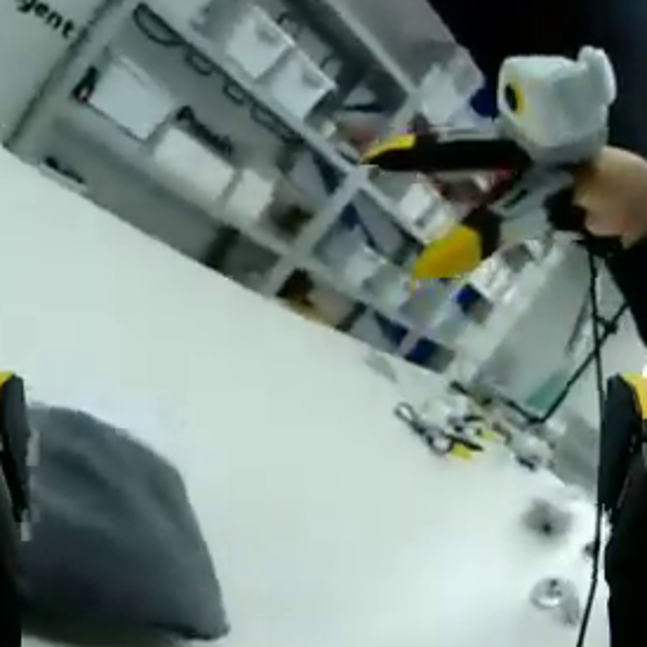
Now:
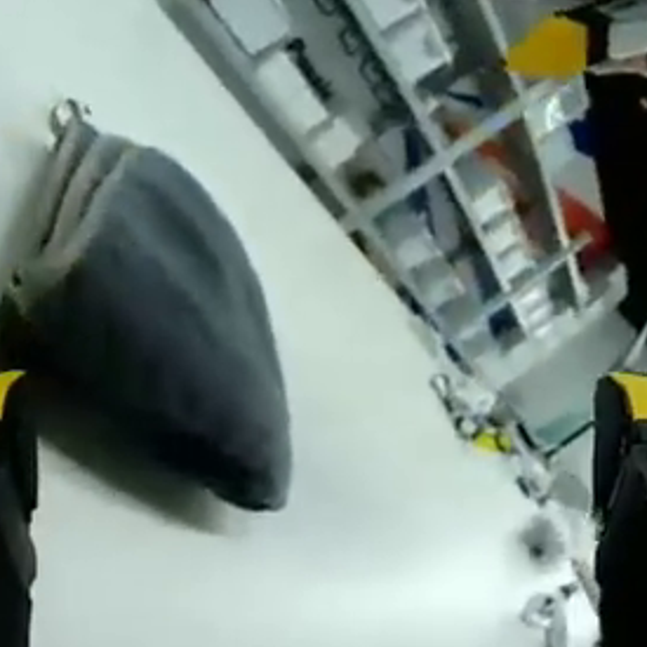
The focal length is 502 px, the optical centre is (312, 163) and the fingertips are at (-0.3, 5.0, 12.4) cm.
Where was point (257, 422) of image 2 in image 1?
[182, 597]
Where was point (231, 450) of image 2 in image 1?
[166, 621]
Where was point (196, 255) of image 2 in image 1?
[99, 491]
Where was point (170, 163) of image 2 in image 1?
[70, 415]
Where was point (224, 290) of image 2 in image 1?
[129, 508]
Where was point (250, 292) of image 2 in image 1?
[159, 486]
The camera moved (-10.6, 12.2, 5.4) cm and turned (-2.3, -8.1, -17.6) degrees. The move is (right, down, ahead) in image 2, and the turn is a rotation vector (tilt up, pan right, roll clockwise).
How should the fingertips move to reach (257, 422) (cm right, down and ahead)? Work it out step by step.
Same point in image 1: (182, 597)
Lens distortion: too large to triangulate
Estimated depth ≈ 19.3 cm
Right of the camera ≈ -2.3 cm
Down from the camera ≈ 11.0 cm
Offset = (right, down, depth) - fingertips = (-2.3, 11.0, 19.3) - (-0.3, 5.0, 12.4) = (-2.0, 6.0, 6.9) cm
Is that point where the fingertips would close? no
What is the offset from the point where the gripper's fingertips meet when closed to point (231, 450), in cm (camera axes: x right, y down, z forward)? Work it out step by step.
Same point in image 1: (166, 621)
Lens distortion: too large to triangulate
Estimated depth ≈ 17.6 cm
Right of the camera ≈ -3.2 cm
Down from the camera ≈ 11.5 cm
Offset = (right, down, depth) - fingertips = (-3.2, 11.5, 17.6) - (-0.3, 5.0, 12.4) = (-2.9, 6.5, 5.2) cm
Is that point where the fingertips would close? no
